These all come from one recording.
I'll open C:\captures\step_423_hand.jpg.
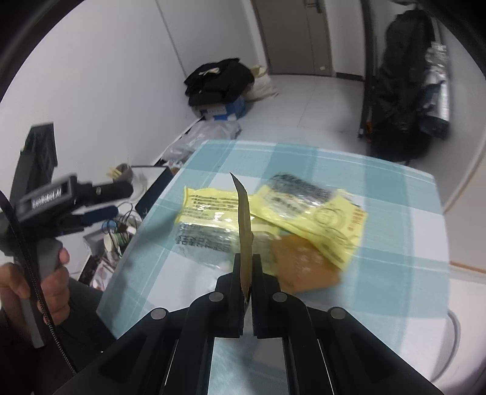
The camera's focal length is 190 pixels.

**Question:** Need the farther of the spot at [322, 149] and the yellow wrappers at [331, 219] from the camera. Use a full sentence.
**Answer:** Out of the spot at [322, 149] and the yellow wrappers at [331, 219], the one further from the camera is the spot at [322, 149].

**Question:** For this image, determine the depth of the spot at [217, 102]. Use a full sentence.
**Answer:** The estimated depth of the spot at [217, 102] from the camera is 105.9 centimetres.

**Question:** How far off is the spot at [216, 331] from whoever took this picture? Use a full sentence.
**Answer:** The estimated depth of the spot at [216, 331] from the camera is 6.7 centimetres.

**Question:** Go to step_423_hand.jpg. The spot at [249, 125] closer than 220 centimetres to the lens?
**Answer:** Yes

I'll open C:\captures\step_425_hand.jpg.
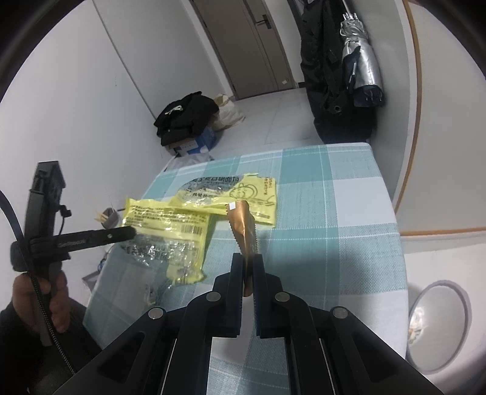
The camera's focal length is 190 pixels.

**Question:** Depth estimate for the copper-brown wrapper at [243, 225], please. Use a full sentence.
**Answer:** The copper-brown wrapper at [243, 225] sits 11.7 centimetres from the camera.

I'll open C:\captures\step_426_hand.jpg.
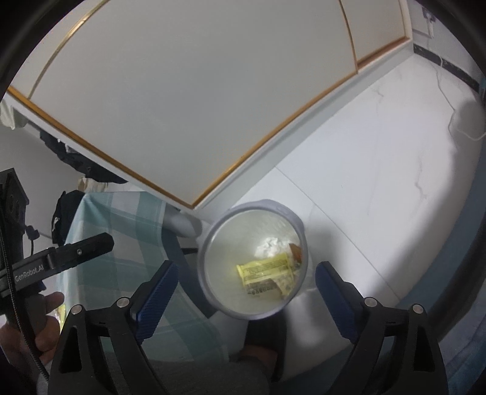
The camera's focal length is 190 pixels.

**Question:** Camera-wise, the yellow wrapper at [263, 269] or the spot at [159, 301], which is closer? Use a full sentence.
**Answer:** Depth-wise, of the yellow wrapper at [263, 269] and the spot at [159, 301], the nearer is the spot at [159, 301].

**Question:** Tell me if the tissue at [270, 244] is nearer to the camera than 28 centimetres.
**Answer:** No

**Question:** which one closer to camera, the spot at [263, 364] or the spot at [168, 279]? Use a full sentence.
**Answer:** Between the spot at [263, 364] and the spot at [168, 279], the one closer to the camera is the spot at [168, 279].

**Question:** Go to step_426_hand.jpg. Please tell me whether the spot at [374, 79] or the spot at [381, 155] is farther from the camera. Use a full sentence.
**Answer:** Comparing the spot at [381, 155] and the spot at [374, 79], the more distant object is the spot at [374, 79].

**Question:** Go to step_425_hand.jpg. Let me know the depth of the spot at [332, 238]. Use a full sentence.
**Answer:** The distance between the camera and the spot at [332, 238] comes out to 17.1 centimetres.

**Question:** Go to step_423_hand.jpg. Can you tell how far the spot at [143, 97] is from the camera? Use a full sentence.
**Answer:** The estimated depth of the spot at [143, 97] from the camera is 82.1 centimetres.

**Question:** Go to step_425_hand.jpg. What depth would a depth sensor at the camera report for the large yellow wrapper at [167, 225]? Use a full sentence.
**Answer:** The z-distance from the camera to the large yellow wrapper at [167, 225] is 21.6 centimetres.

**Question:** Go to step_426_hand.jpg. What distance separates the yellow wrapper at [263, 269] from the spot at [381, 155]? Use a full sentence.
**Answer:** The segment joining the yellow wrapper at [263, 269] and the spot at [381, 155] has a length of 48.9 centimetres.

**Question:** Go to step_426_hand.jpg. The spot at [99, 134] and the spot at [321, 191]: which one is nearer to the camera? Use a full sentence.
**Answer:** Between the spot at [99, 134] and the spot at [321, 191], the one more in the foreground is the spot at [99, 134].

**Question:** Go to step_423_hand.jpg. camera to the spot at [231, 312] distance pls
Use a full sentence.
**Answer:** The spot at [231, 312] appears at a camera distance of 7.3 centimetres.

